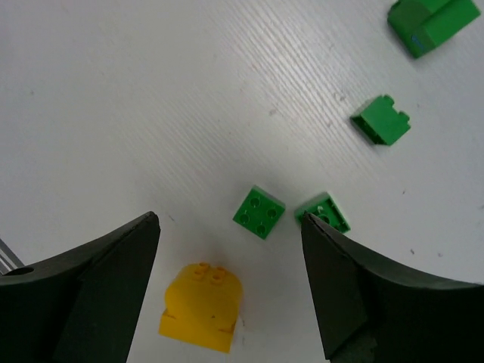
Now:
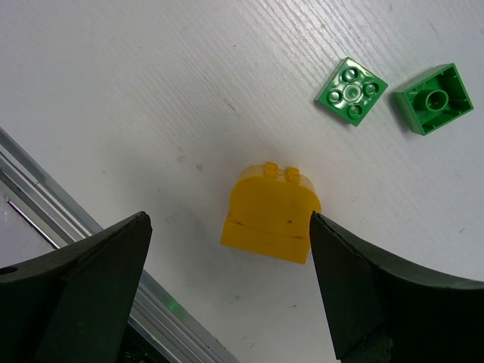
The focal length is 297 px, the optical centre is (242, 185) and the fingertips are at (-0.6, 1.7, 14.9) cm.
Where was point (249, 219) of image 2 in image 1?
[180, 314]
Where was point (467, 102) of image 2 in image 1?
[345, 224]
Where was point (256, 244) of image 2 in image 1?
[188, 335]
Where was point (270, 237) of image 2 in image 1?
[198, 329]
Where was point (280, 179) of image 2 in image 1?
[205, 281]
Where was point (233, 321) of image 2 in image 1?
out of view
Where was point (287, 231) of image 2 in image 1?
[212, 324]
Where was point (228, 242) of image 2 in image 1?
[164, 332]
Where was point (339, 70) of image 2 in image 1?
[245, 200]
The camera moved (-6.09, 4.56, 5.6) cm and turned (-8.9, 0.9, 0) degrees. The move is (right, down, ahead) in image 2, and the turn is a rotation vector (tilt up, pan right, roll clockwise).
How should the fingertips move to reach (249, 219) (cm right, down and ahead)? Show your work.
Same point in image 1: (180, 314)
Lens distortion: small
With the camera's turn undone = (180, 314) rotated by (8.9, -0.9, 0) degrees = (178, 263)
Parallax in x = 178 - 249 = -71 px
Pixels from centre = 178 - 242 = -64 px
Depth = (focal length × move right - pixels from centre × move ahead) / parallax = (297 × (-6.09) - (-64) × 5.6) / (-71) = (-1808.73 - (-358.4)) / (-71) = -1450.33 / (-71) = 20.4 cm
Right of the camera = (x - centre x) × depth / focal length = (249 - 242) × 20.4 / 297 = 0.5 cm
Down from the camera = (y - centre y) × depth / focal length = (219 - 185) × 20.4 / 297 = 2.3 cm
Offset = (right, down, depth) - fingertips = (0.5, 2.3, 20.4) - (-0.6, 1.7, 14.9) = (1.1, 0.6, 5.5) cm
Between the fingers? no
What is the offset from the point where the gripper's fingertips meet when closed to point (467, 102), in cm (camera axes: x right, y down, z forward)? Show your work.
Same point in image 1: (345, 224)
Lens distortion: small
With the camera's turn undone = (345, 224) rotated by (8.9, -0.9, 0) degrees = (339, 178)
Parallax in x = 339 - 467 = -128 px
Pixels from centre = 339 - 242 = 97 px
Depth = (focal length × move right - pixels from centre × move ahead) / parallax = (297 × (-6.09) - 97 × 5.6) / (-128) = (-1808.73 - 543.2) / (-128) = -2351.93 / (-128) = 18.4 cm
Right of the camera ≈ 14.2 cm
Down from the camera ≈ -5.2 cm
Offset = (right, down, depth) - fingertips = (14.2, -5.2, 18.4) - (-0.6, 1.7, 14.9) = (14.8, -6.9, 3.5) cm
Between the fingers? no
